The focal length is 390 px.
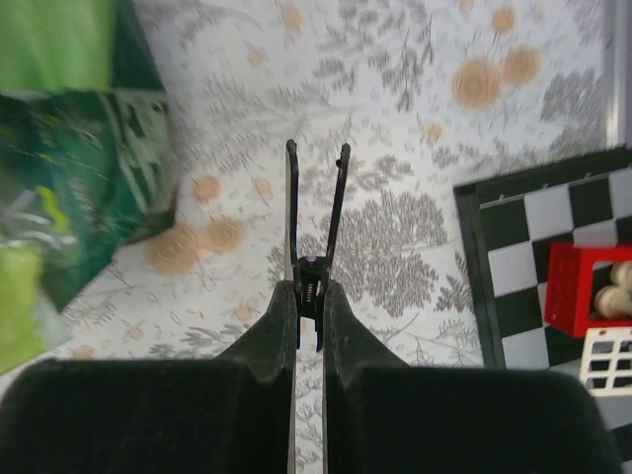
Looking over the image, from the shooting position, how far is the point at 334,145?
0.312m

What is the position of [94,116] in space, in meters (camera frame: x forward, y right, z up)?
(0.210, -0.121, 0.068)

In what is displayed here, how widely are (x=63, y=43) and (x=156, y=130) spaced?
6.8 cm

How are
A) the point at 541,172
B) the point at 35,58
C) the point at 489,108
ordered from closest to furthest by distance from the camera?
the point at 35,58
the point at 541,172
the point at 489,108

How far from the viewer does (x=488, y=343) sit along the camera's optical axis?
331 millimetres

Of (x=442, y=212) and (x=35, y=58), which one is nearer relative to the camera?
(x=35, y=58)

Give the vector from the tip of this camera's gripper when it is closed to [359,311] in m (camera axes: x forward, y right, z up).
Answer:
(0.183, 0.039, -0.041)

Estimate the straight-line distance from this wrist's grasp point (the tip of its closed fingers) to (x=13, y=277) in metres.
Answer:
0.129

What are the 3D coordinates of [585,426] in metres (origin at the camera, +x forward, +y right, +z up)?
(0.031, 0.022, -0.015)

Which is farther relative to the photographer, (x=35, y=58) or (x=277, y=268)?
(x=277, y=268)

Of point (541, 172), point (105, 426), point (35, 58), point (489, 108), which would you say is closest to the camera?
point (105, 426)

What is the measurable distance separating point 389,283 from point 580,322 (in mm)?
140

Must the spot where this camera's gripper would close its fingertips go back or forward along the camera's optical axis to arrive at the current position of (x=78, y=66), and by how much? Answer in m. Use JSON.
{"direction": "forward", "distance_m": 0.027}

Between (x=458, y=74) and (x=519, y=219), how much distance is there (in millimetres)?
127

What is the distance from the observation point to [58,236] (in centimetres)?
18.7

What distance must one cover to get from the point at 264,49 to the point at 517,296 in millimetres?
275

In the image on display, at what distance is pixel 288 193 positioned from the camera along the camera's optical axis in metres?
0.308

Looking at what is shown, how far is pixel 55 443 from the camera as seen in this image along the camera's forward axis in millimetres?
30

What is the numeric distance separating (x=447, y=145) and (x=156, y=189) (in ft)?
0.748

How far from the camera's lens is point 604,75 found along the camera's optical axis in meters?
0.325

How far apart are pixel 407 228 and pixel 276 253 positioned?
111 millimetres

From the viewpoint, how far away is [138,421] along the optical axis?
0.103 ft

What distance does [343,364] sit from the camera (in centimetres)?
7.4

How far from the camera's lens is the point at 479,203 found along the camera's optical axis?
290 mm

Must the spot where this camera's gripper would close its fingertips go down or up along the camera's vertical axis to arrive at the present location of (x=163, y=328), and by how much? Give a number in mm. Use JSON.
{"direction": "down", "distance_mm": 53}

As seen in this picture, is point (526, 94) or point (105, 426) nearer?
point (105, 426)

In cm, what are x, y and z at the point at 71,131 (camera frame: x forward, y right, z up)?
(20.1, -12.8, 5.7)
